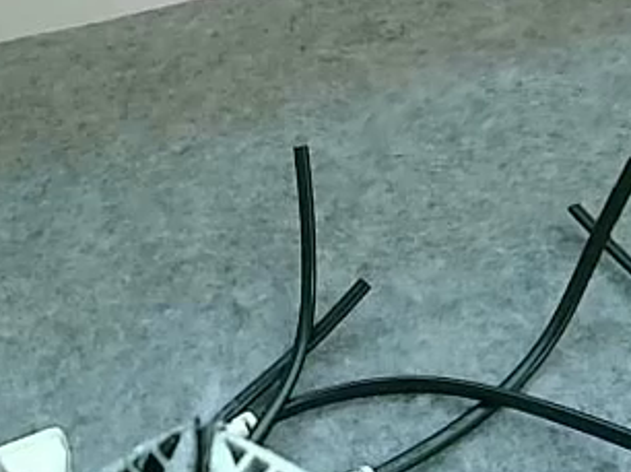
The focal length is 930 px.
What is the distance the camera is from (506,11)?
409mm

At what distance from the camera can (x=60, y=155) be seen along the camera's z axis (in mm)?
399

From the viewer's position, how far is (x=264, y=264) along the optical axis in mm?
334

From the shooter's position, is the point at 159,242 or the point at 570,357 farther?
the point at 159,242

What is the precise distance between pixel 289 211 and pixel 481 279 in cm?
7.9

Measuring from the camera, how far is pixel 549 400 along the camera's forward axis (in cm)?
27.5

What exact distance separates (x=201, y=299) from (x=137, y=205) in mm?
61

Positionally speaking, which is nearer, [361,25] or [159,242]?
[159,242]

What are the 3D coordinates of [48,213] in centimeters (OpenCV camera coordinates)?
(-10.9, -0.9, 37.5)

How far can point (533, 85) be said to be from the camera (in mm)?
374

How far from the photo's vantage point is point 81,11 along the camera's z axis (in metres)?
0.482

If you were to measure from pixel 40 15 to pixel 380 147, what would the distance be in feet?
0.714

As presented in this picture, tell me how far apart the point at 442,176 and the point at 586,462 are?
126 mm

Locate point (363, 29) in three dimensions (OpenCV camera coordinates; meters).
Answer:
(0.021, -0.090, 0.420)

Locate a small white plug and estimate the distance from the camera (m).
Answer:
[29, 464], 0.273 m

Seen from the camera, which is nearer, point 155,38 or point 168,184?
point 168,184

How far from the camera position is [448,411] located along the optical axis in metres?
0.279

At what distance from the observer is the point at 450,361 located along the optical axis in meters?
0.291
